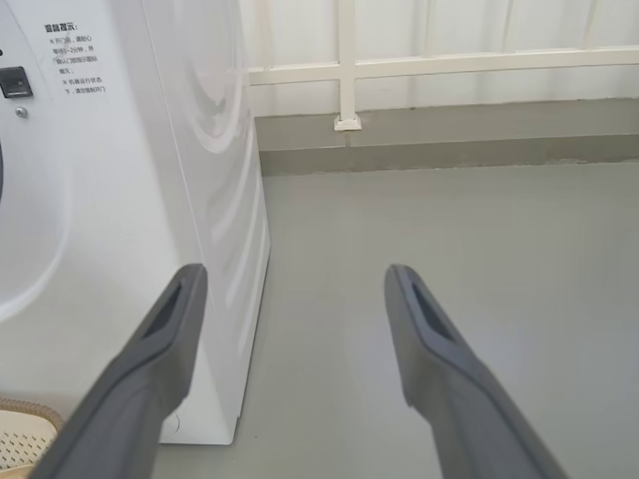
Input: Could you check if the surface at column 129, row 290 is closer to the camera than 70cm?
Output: Yep.
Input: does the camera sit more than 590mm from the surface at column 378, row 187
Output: Yep.
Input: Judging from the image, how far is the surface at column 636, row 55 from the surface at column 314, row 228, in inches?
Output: About 34.2in.
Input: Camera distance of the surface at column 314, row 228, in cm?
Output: About 91.4cm.
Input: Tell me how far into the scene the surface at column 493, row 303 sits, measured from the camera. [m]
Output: About 0.728m.
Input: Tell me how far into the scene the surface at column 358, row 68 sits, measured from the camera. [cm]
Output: About 104.0cm.
